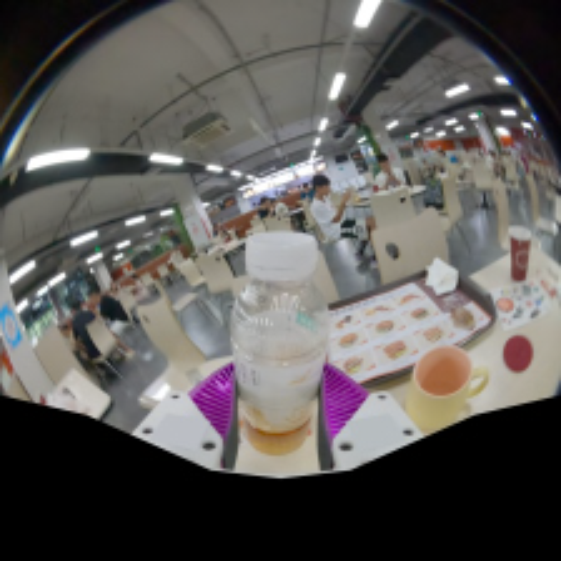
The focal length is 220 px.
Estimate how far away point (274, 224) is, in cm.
372.6
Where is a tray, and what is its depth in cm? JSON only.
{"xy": [467, 289], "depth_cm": 36.9}
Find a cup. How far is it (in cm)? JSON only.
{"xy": [442, 381], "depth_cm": 21.8}
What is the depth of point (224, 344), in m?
2.376
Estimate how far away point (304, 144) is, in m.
6.819
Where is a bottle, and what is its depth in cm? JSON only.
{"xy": [279, 319], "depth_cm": 9.8}
